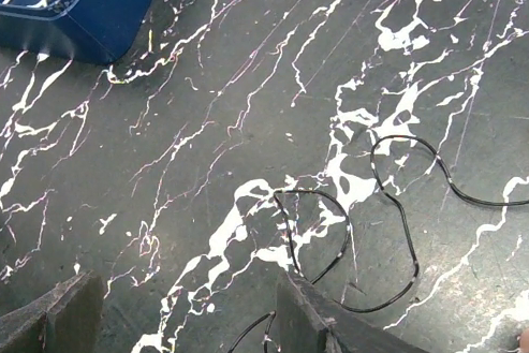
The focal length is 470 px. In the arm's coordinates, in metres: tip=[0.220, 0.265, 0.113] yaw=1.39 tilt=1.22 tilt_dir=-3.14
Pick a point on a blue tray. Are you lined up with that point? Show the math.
Blue tray: pixel (84, 27)
Where the gripper would land if it went straight down: (280, 313)
Offset right in the picture ≈ -0.103 m
Offset up in the picture ≈ 0.178 m
Picture right, in the arm's axes = (cos(yaw), sin(yaw)) = (cos(1.39), sin(1.39)) = (0.180, 0.984)
Picture up, in the arm's axes = (-sin(yaw), cos(yaw)) = (-0.984, 0.180)
Move = offset right · picture right + offset up · picture up = -0.103 · (0.180, 0.984) + 0.178 · (-0.984, 0.180) = (-0.194, -0.069) m
New position = tip + move = (0.220, 0.265) + (-0.194, -0.069) = (0.026, 0.196) m
Distance to move = √((-0.194)² + (-0.069)²) = 0.206 m
Lined up (within 0.02 m)? 0.206 ≥ 0.02, so no
